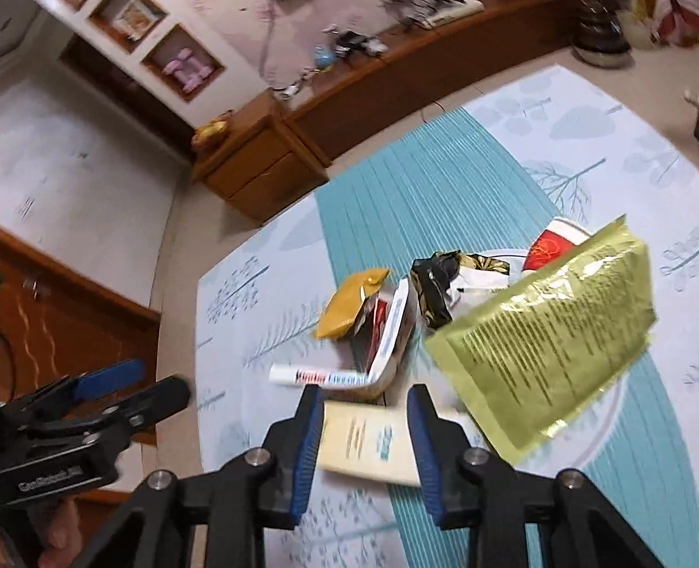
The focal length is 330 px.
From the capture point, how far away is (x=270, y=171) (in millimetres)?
1396

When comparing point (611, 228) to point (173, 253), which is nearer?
point (611, 228)

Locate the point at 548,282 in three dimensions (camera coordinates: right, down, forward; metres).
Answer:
(0.109, -0.003, 0.158)

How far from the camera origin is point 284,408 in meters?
0.297

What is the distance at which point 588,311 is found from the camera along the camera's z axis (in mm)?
150

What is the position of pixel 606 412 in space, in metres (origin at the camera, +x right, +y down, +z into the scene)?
(0.169, 0.082, 0.156)

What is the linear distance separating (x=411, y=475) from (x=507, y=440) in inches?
2.64

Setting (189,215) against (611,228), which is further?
(189,215)

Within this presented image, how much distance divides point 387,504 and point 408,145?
0.368 m

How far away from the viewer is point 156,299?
1.934 m

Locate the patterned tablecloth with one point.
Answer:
(634,150)

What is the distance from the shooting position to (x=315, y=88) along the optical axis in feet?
4.333

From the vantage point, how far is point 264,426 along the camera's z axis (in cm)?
29.9

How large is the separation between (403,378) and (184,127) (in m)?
3.170

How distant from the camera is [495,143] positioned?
300mm

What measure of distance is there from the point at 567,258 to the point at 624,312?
0.051m

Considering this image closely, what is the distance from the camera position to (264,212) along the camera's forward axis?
1.576 metres

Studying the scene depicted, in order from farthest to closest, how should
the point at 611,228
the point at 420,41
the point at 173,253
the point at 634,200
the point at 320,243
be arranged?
the point at 173,253 > the point at 420,41 > the point at 320,243 > the point at 634,200 > the point at 611,228
